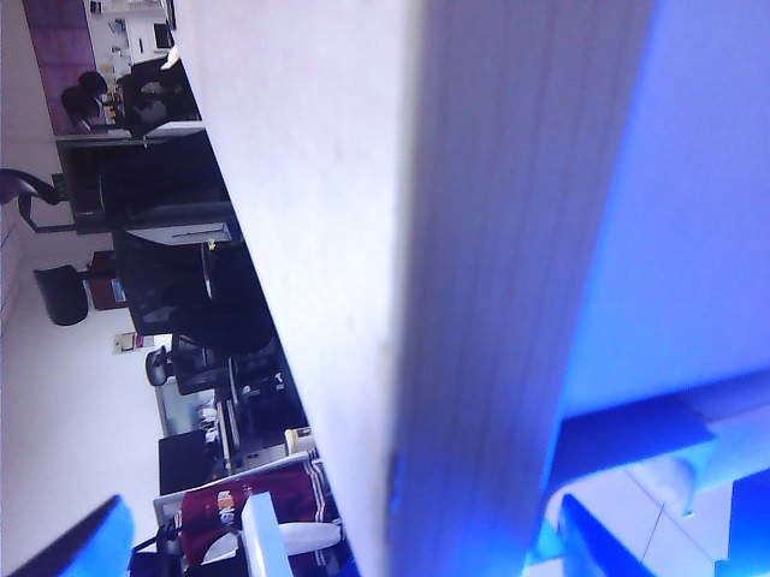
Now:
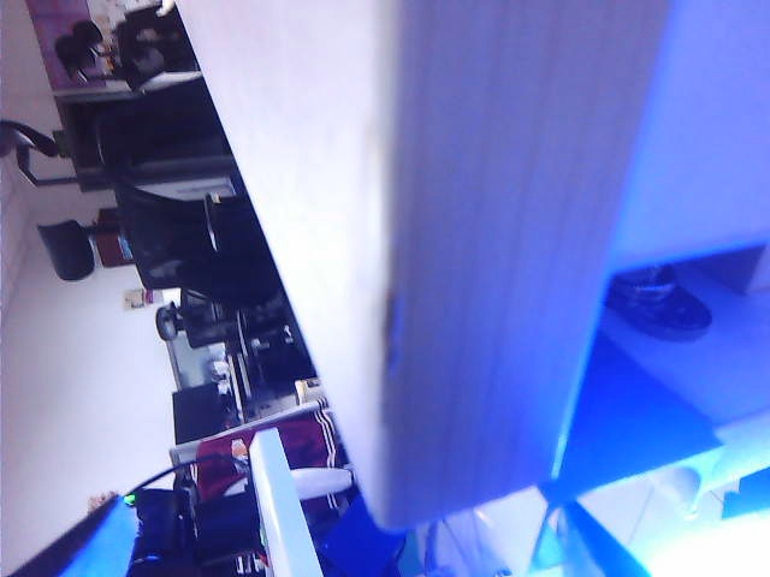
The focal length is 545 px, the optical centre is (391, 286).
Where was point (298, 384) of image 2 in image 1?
[288, 433]
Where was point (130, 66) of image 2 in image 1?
[133, 115]
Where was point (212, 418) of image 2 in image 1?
[198, 467]
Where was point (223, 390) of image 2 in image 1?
[210, 437]
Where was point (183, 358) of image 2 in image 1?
[171, 404]
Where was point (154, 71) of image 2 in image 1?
[156, 122]
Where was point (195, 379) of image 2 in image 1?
[183, 425]
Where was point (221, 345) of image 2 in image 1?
[211, 391]
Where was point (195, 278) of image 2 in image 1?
[188, 326]
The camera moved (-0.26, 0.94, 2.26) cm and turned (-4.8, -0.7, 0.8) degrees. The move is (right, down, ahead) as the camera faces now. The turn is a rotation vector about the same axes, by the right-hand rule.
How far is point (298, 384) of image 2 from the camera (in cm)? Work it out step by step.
In image 1: (288, 433)
Lens distortion: small
With the camera's turn undone = (288, 433) rotated by (4.8, 0.7, -0.8) degrees = (298, 386)
Shift in y = 386 − 384 = 2 px, too small to triangulate
Depth ≈ 359.6 cm
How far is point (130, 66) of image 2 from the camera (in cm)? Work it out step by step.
In image 1: (133, 115)
Lens distortion: small
With the camera's turn undone = (133, 115) rotated by (4.8, 0.7, -0.8) degrees = (131, 68)
Shift in y = 68 − 66 = 2 px, too small to triangulate
Depth ≈ 204.5 cm
